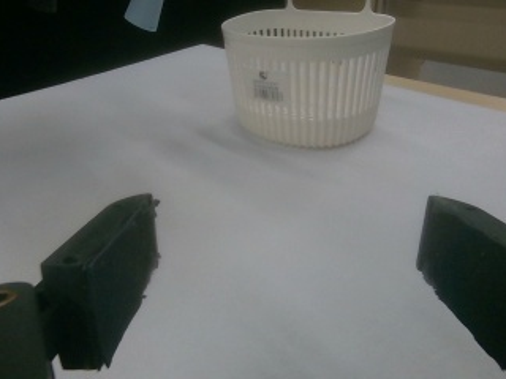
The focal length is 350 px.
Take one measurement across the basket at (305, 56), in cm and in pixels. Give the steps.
Actual size ≈ 14.2 cm
Edges: (230, 72), (384, 75)
Size in pixels = √((384 - 230)² + (75 - 72)²) = 154 px
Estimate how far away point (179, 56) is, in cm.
62.2
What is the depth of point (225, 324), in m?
0.190
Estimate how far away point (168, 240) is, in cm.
24.4
